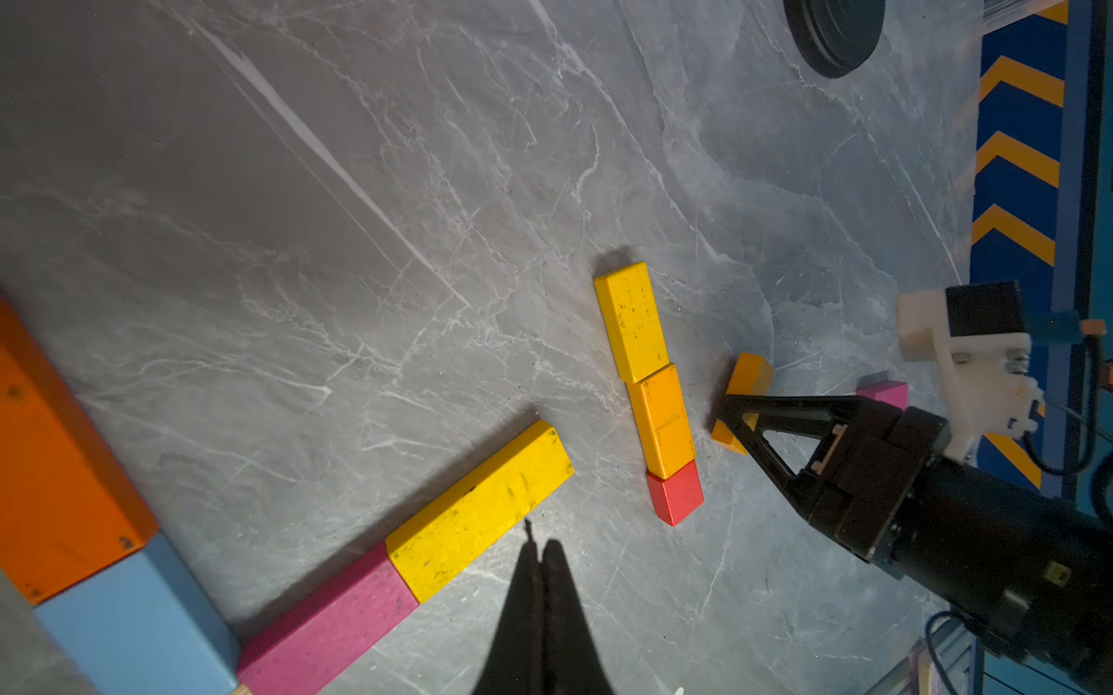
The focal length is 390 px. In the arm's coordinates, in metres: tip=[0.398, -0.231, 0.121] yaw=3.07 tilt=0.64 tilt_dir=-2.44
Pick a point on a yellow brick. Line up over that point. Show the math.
Yellow brick: at (454, 529)
Where the gripper would land: (443, 447)
Error right in the picture ≈ 0.001 m
Error up in the picture ≈ -0.033 m
Picture right, in the arm's axes = (cos(yaw), sin(yaw)) = (cos(3.07), sin(3.07)) = (-0.997, 0.072)
Picture up, in the arm's axes = (-sin(yaw), cos(yaw)) = (-0.072, -0.997)
Move = error right × picture right + error up × picture up = 0.001 × (-0.997, 0.072) + (-0.033) × (-0.072, -0.997) = (0.001, 0.033) m
Goal = tip + move = (0.398, -0.231) + (0.001, 0.033) = (0.399, -0.198) m
Length of the move = √(0.001² + 0.033²) = 0.033 m
Lined up already (within 0.02 m)? 0.033 ≥ 0.02, so no
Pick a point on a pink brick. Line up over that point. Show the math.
Pink brick: at (334, 626)
Where the gripper would land: (443, 447)
Error right in the picture ≈ -0.048 m
Error up in the picture ≈ -0.061 m
Picture right, in the arm's axes = (cos(yaw), sin(yaw)) = (cos(3.07), sin(3.07)) = (-0.997, 0.072)
Picture up, in the arm's axes = (-sin(yaw), cos(yaw)) = (-0.072, -0.997)
Move = error right × picture right + error up × picture up = -0.048 × (-0.997, 0.072) + (-0.061) × (-0.072, -0.997) = (0.052, 0.057) m
Goal = tip + move = (0.398, -0.231) + (0.052, 0.057) = (0.450, -0.174) m
Length of the move = √(0.052² + 0.057²) = 0.077 m
Lined up already (within 0.02 m)? 0.077 ≥ 0.02, so no
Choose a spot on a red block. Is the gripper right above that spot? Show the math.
Red block: at (678, 493)
Where the gripper would land: (443, 447)
Error right in the picture ≈ 0.141 m
Error up in the picture ≈ -0.044 m
Picture right, in the arm's axes = (cos(yaw), sin(yaw)) = (cos(3.07), sin(3.07)) = (-0.997, 0.072)
Picture up, in the arm's axes = (-sin(yaw), cos(yaw)) = (-0.072, -0.997)
Move = error right × picture right + error up × picture up = 0.141 × (-0.997, 0.072) + (-0.044) × (-0.072, -0.997) = (-0.137, 0.054) m
Goal = tip + move = (0.398, -0.231) + (-0.137, 0.054) = (0.261, -0.177) m
Length of the move = √((-0.137)² + 0.054²) = 0.147 m
Lined up (within 0.02 m)? 0.147 ≥ 0.02, so no
